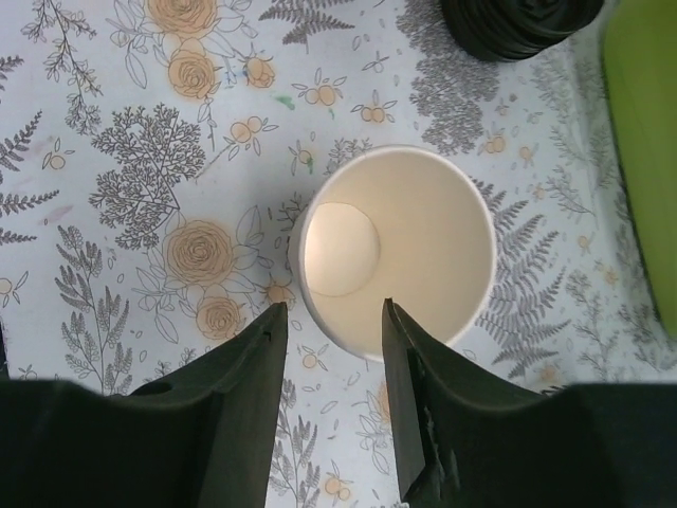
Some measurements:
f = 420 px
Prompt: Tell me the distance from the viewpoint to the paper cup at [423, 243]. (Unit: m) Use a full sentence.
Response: Seen from the camera, the paper cup at [423, 243] lies at a depth of 0.227 m.

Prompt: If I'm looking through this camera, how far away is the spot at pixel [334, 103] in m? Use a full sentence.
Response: Along the camera's viewing axis, the spot at pixel [334, 103] is 0.270 m out.

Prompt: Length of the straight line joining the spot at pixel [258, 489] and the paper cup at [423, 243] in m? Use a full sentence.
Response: The vector from the spot at pixel [258, 489] to the paper cup at [423, 243] has a length of 0.158 m.

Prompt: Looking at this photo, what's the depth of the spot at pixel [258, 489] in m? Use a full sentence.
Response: In camera coordinates, the spot at pixel [258, 489] has a depth of 0.097 m.

